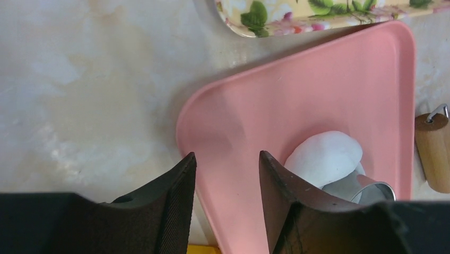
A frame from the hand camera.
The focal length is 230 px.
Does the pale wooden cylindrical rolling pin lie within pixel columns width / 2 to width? yes
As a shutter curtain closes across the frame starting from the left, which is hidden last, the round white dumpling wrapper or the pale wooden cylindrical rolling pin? the pale wooden cylindrical rolling pin
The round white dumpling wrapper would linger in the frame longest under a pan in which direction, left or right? right
